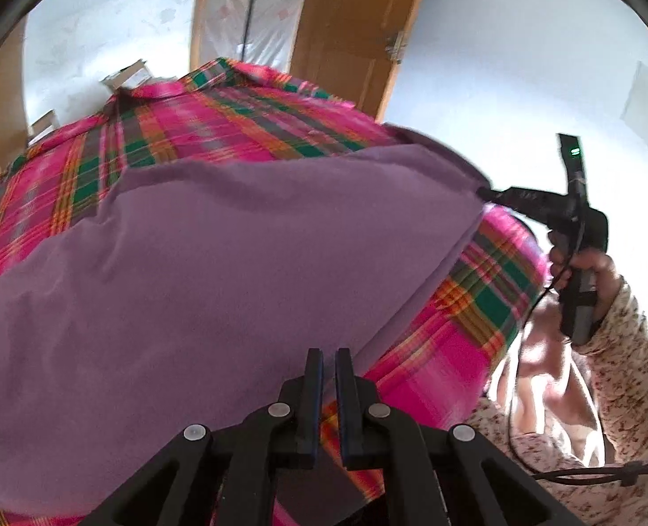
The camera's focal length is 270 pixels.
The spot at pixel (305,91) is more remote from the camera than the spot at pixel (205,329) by 425 mm.
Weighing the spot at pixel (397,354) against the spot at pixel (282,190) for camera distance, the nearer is the spot at pixel (397,354).
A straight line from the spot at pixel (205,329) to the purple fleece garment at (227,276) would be 36 mm long.
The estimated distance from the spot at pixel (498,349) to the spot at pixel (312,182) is 206 mm.
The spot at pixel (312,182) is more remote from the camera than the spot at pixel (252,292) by 71 mm.
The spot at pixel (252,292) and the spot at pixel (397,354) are 96 mm apart.
